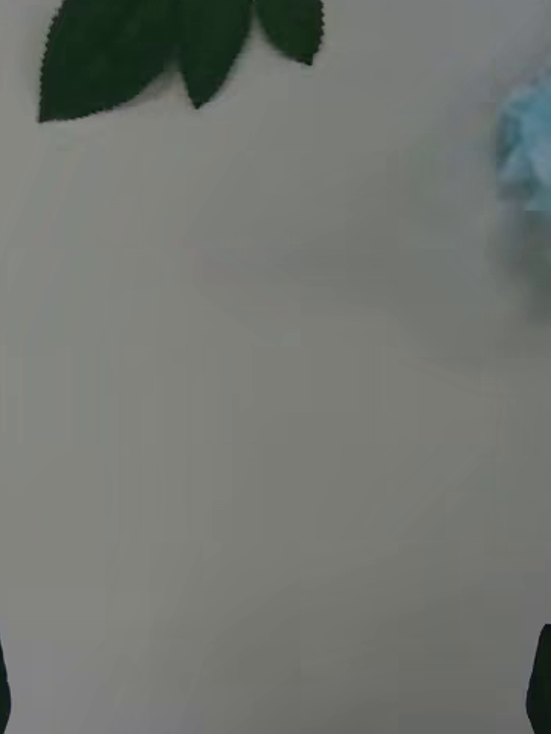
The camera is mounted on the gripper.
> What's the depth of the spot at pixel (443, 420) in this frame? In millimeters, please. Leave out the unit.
269
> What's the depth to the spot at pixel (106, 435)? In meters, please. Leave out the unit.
0.246
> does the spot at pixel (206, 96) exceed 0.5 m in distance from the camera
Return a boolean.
False
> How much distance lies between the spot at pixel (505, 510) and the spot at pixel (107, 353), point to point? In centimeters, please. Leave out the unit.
19.0
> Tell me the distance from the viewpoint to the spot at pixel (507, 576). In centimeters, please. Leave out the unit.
27.6
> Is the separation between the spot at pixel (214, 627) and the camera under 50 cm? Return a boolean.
True
